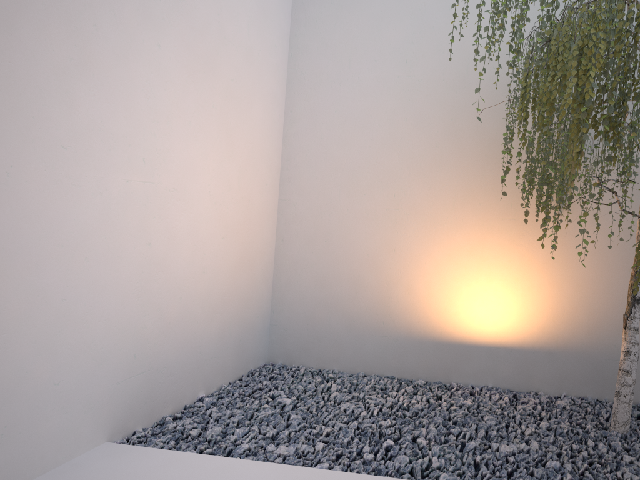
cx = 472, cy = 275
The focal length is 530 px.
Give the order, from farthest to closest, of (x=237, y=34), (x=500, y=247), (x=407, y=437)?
(x=500, y=247), (x=237, y=34), (x=407, y=437)

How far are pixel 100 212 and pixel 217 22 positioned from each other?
1232 mm

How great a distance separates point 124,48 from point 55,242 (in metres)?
0.83

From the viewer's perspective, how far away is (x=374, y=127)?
3.52m

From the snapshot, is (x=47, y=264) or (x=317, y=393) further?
(x=317, y=393)

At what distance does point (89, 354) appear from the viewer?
6.94 ft

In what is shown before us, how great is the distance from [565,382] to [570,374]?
65 millimetres

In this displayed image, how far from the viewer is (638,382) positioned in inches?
138

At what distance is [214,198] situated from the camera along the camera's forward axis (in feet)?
9.40

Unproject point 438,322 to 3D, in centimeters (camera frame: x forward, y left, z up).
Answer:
(360, 20, -32)

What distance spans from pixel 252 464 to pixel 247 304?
4.68 ft

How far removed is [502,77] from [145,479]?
2879mm

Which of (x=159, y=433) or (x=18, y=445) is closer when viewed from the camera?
(x=18, y=445)

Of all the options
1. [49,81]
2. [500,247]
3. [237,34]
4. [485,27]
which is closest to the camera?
[49,81]

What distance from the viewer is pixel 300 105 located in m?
3.56

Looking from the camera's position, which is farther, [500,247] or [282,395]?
[500,247]

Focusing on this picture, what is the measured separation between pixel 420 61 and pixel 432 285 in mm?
1484

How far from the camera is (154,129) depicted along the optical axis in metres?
2.34

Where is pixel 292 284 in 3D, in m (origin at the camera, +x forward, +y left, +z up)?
(3.67, 1.23, -0.06)

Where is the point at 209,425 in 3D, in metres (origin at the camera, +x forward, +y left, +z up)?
(2.58, 1.26, -0.74)

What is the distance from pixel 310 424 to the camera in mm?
2740

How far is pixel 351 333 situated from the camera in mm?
3657

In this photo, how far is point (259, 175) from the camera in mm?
3331
